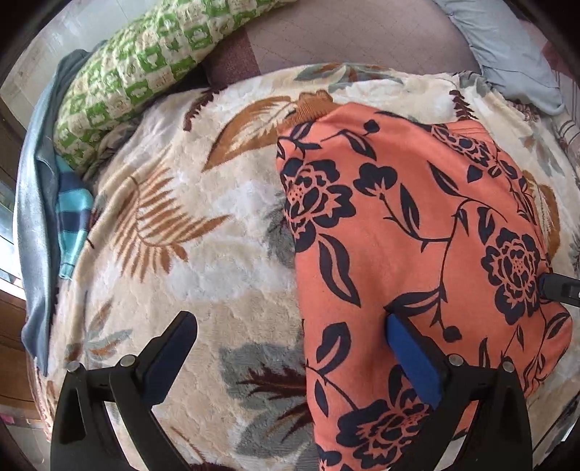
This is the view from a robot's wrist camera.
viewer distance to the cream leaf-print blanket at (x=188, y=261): 183 millimetres.
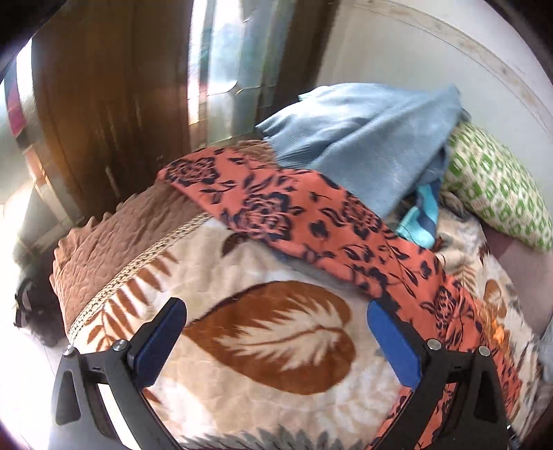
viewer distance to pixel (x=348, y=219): 255 millimetres.
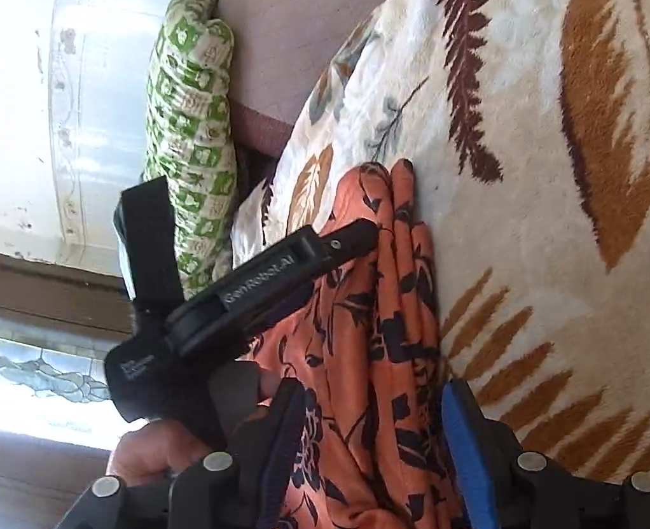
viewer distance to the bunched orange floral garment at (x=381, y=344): 190 millimetres.
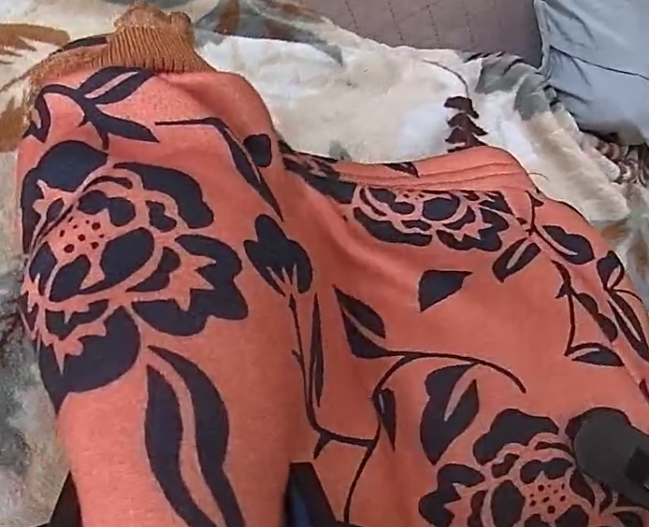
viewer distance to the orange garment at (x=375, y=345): 171 millimetres.
